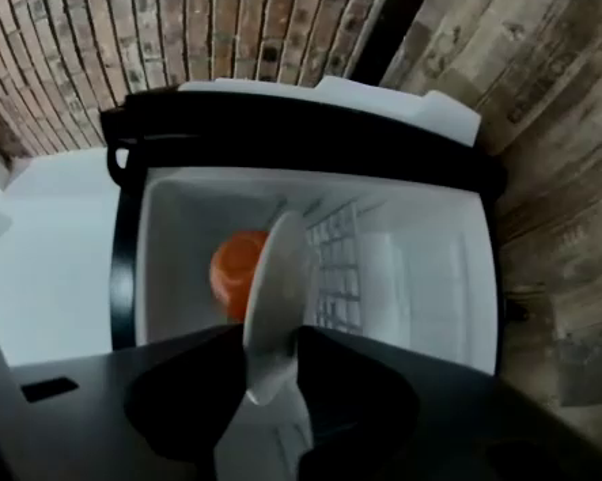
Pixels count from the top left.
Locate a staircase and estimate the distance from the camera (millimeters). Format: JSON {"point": null, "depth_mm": null}
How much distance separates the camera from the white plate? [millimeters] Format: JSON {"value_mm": 96}
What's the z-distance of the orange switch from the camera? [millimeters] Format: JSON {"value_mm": null}
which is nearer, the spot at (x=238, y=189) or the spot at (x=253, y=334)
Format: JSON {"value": "spot at (x=253, y=334)"}
